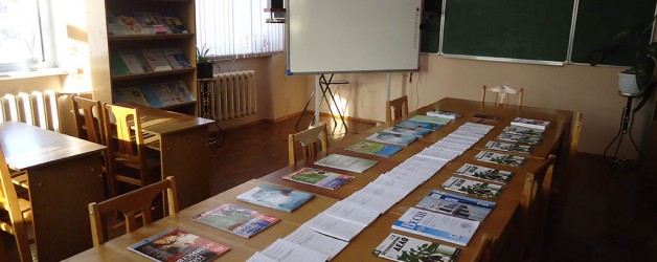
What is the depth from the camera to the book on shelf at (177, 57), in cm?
471.5
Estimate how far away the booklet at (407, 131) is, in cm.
307.8
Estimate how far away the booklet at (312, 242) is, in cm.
157.3
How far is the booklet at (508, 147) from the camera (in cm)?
275.6
